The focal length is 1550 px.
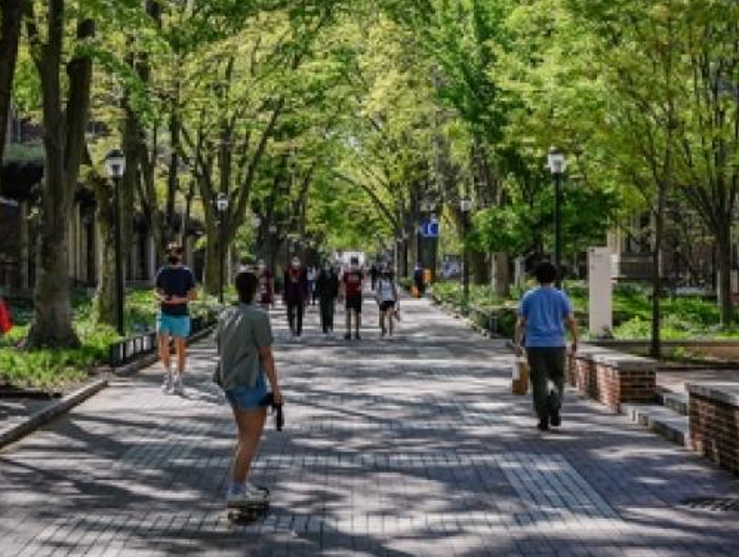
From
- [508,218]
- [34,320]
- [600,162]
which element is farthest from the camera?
[508,218]

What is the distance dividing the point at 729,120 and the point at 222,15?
11643 mm

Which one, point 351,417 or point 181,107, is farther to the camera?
point 181,107

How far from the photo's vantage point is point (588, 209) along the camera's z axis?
3576 centimetres

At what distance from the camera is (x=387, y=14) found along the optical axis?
46.3 m

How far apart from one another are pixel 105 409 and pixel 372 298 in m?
57.9

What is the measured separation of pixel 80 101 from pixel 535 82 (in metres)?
9.28

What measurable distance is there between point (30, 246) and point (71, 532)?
4166cm

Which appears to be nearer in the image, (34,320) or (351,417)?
(351,417)

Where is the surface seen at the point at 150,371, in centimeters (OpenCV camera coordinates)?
(-354, 149, 2500)

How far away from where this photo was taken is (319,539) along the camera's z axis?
980cm

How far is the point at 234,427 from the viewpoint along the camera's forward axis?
16273 mm

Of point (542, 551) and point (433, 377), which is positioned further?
point (433, 377)

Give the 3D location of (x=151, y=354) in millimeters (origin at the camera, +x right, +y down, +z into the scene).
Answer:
(-3882, 1360, 27602)

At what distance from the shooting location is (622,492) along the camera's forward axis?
38.6ft

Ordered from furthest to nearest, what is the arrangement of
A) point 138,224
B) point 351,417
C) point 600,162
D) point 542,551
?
point 138,224
point 600,162
point 351,417
point 542,551

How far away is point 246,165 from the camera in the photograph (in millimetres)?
59456

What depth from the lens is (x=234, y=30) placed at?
39004 mm

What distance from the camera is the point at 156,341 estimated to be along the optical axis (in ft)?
97.0

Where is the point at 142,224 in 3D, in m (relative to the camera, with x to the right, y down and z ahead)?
(-10.38, -2.48, 70.85)

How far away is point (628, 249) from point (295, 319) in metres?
30.7

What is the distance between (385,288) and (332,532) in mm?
24751

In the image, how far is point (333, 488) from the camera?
1198cm
